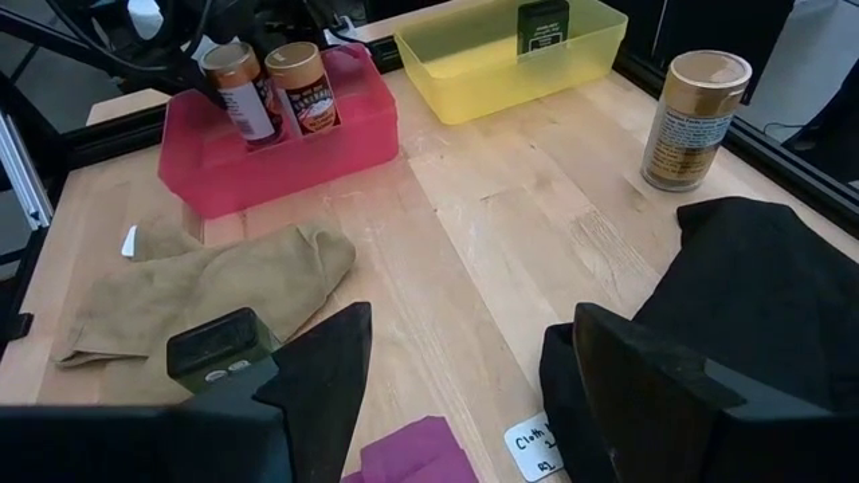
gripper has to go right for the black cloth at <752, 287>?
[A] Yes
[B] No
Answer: [A] Yes
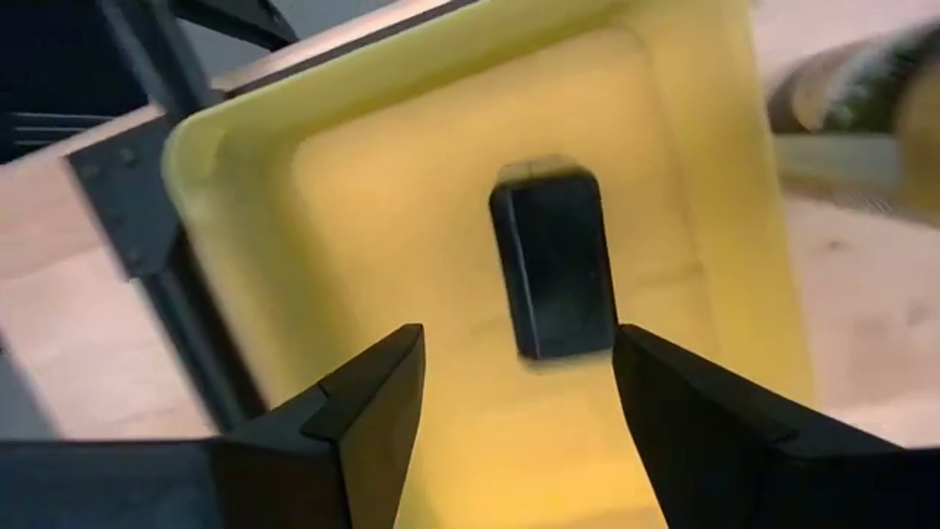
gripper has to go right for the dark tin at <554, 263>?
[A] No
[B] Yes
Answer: [B] Yes
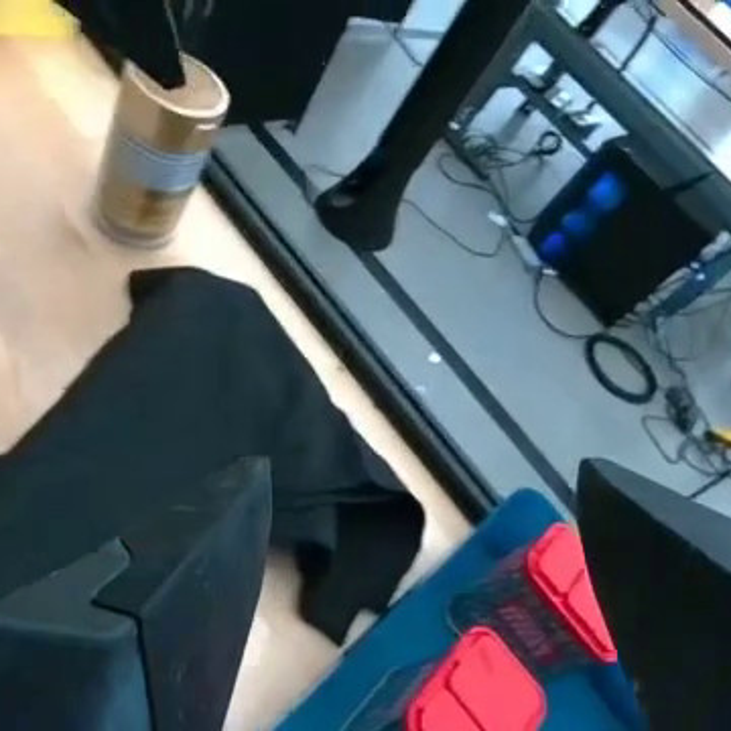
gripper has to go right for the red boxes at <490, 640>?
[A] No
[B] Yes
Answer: [B] Yes
